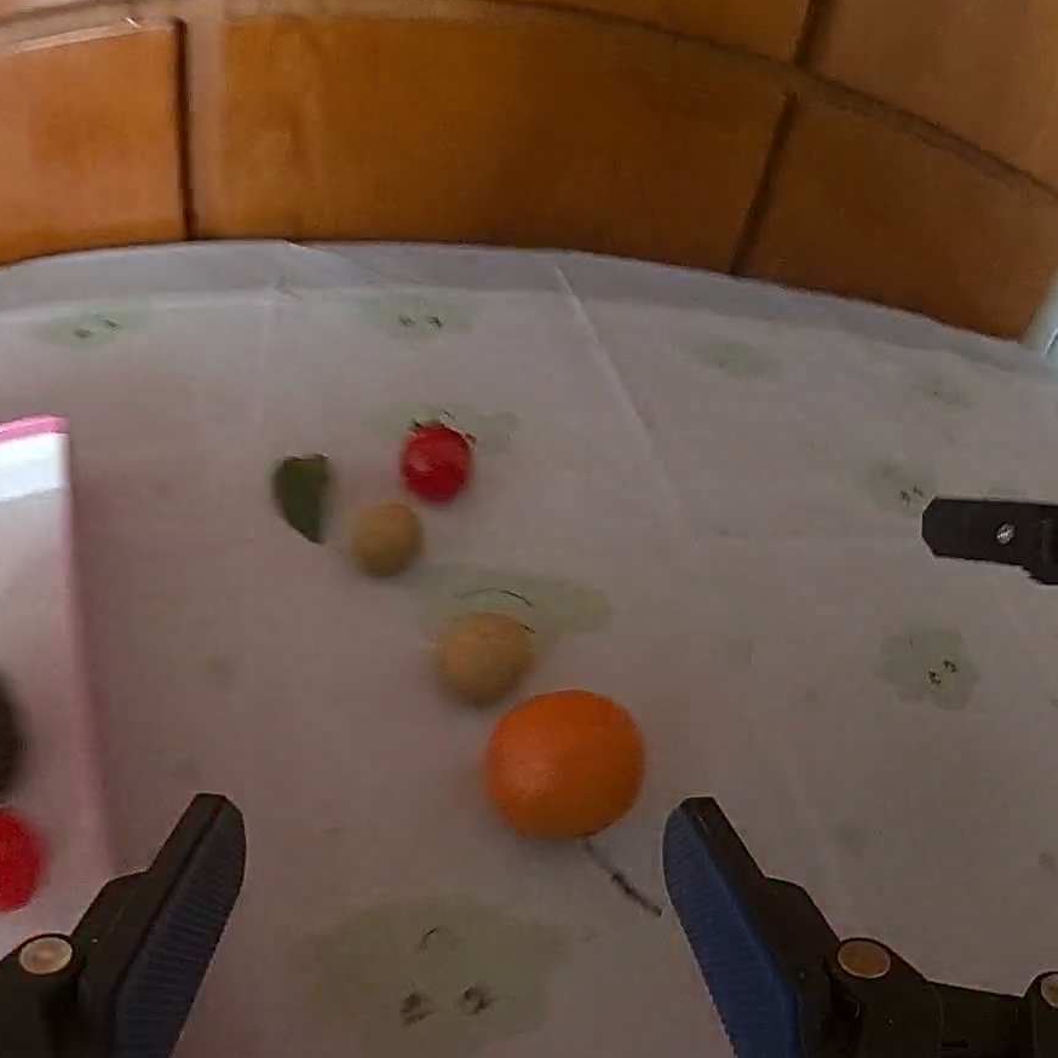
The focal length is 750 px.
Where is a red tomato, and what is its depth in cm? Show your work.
Pixel: (437, 463)
Endpoints: (402, 447), (471, 479)
Size in pixels = sqrt((471 - 402)**2 + (479 - 447)**2) = 76 px
Physical size ~ 2.8 cm
Distance from the camera = focal length * physical size / size in pixels = 750 * 2.8 / 76 = 27.6 cm
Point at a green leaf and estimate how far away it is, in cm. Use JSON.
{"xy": [304, 493], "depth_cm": 26.2}
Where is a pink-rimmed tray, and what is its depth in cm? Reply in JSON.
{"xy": [72, 611], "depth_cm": 18.6}
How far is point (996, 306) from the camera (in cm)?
53.0
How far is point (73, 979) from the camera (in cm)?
6.6
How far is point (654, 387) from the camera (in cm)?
35.5
